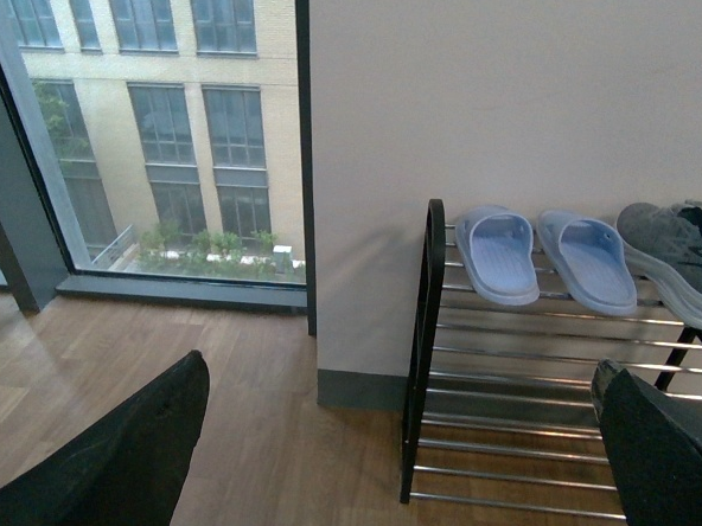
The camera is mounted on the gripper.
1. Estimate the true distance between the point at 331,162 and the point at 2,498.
67.6 centimetres
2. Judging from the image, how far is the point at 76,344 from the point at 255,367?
52.2 centimetres
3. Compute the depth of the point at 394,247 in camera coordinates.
76.7 centimetres
